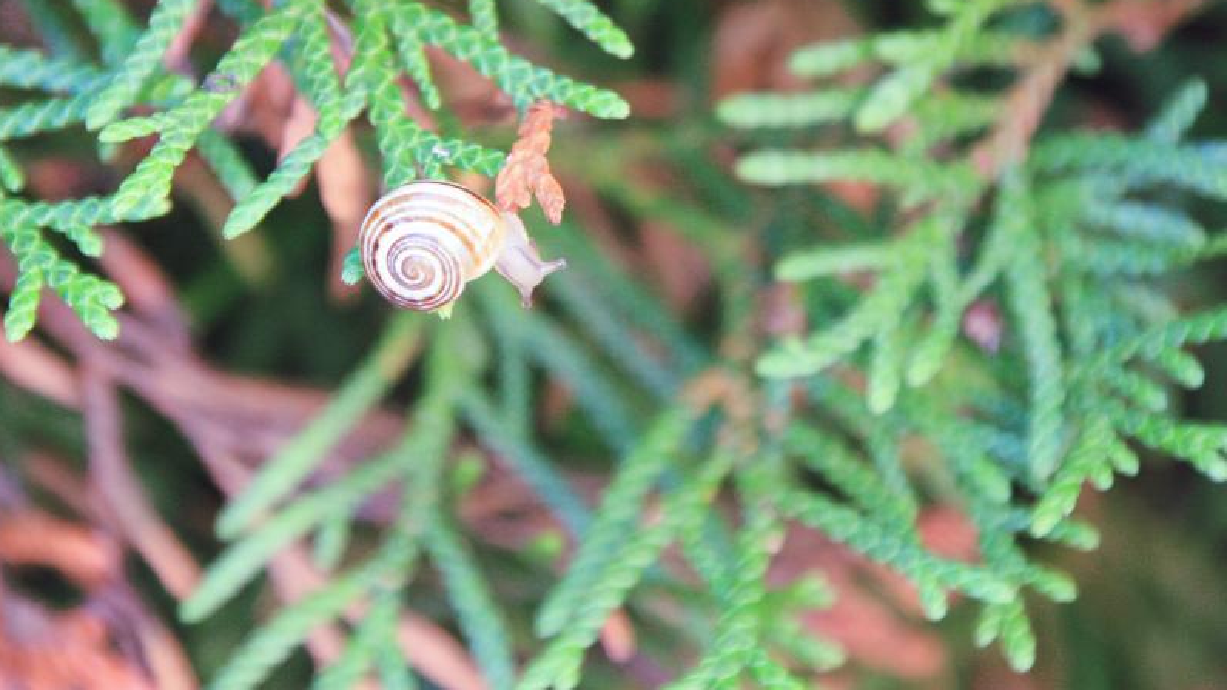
<question>length the dried brown leaf at [531, 167] please
No need to be exact. Say it as you would aloud.</question>
<answer>One centimetre</answer>
<question>the depth at the dried brown leaf at [531, 167]? No need to be exact. Say it as you would aloud.</question>
<answer>Nineteen centimetres</answer>
